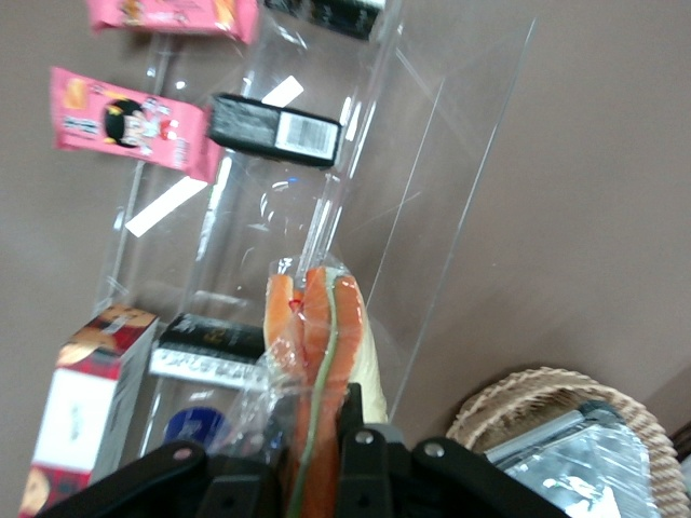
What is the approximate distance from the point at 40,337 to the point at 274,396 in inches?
14.46

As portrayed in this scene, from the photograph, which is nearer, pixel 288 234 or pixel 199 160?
pixel 199 160

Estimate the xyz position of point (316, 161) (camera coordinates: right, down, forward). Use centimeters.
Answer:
(-1.9, -5.7, 24.2)

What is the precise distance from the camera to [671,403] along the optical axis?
0.465 meters

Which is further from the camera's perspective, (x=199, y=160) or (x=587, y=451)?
(x=587, y=451)

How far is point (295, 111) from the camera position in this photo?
0.769ft

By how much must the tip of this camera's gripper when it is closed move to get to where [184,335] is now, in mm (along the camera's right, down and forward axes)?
(-95, -5, 108)

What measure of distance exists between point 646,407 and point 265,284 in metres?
0.444

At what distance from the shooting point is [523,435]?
383 millimetres

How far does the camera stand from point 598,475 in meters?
0.382

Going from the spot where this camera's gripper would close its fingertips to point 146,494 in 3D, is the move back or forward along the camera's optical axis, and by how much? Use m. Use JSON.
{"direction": "back", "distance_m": 0.064}

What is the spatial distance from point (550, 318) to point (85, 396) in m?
0.419

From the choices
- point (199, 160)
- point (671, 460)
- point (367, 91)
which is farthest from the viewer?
point (671, 460)

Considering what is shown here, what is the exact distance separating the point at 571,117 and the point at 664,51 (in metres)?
0.104

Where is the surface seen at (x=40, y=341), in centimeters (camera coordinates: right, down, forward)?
(-29.1, 7.7, 38.7)

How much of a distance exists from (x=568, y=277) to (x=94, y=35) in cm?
49.0

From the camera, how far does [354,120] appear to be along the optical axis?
1.232ft

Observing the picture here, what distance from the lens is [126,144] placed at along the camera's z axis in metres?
0.298

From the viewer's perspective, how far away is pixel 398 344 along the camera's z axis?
42.2 centimetres

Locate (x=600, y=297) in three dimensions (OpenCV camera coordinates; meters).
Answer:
(0.262, 0.039, 0.432)

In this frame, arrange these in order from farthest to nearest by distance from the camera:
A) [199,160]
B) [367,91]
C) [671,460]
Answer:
[671,460]
[367,91]
[199,160]

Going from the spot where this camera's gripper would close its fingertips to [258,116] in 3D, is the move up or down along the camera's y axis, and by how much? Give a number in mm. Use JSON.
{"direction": "up", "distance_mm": 133}

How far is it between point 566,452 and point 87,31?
0.551 m

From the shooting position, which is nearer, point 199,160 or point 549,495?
point 199,160

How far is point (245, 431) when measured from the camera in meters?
0.114

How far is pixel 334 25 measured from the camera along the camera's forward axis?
253 millimetres

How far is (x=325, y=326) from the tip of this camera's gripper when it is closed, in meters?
0.028
